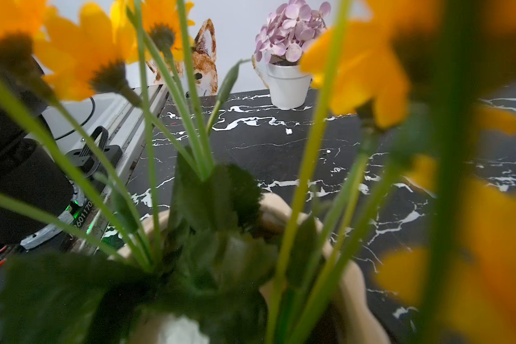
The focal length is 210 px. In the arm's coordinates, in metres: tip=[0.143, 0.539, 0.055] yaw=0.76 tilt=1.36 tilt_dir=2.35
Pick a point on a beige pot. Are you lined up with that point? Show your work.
Beige pot: pixel (370, 329)
Going straight down, the gripper lands at: (241, 316)
Error right in the image ≈ 0.044 m
Error up in the image ≈ -0.022 m
Image right, in the arm's axes = (cos(yaw), sin(yaw)) = (cos(0.76), sin(0.76)) = (0.725, 0.689)
Image up, in the arm's axes = (-sin(yaw), cos(yaw)) = (-0.689, 0.725)
Move = error right * image right + error up * image up = 0.044 * (0.725, 0.689) + (-0.022) * (-0.689, 0.725) = (0.047, 0.014) m
Goal = tip + move = (0.143, 0.539) + (0.047, 0.014) = (0.190, 0.553) m
Length of the move = sqrt(0.047^2 + 0.014^2) = 0.049 m
Lined up (within 0.02 m)? 0.049 >= 0.02, so no
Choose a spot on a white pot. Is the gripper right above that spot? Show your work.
White pot: pixel (289, 82)
Going straight down, the gripper lands at: (241, 316)
Error right in the image ≈ 0.071 m
Error up in the image ≈ 0.236 m
Image right, in the arm's axes = (cos(yaw), sin(yaw)) = (cos(0.76), sin(0.76)) = (0.725, 0.689)
Image up, in the arm's axes = (-sin(yaw), cos(yaw)) = (-0.689, 0.725)
Move = error right * image right + error up * image up = 0.071 * (0.725, 0.689) + 0.236 * (-0.689, 0.725) = (-0.111, 0.220) m
Goal = tip + move = (0.143, 0.539) + (-0.111, 0.220) = (0.032, 0.759) m
Length of the move = sqrt((-0.111)^2 + 0.220^2) = 0.246 m
Lined up (within 0.02 m)? 0.246 >= 0.02, so no
